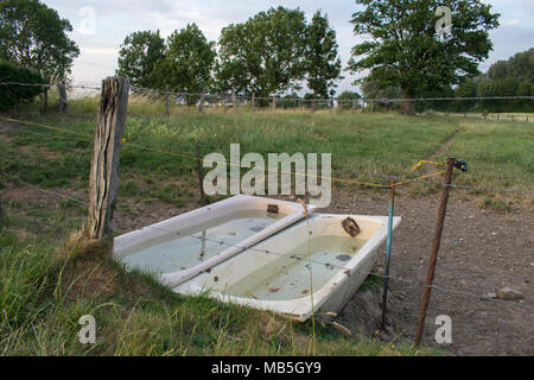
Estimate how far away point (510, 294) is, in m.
4.074
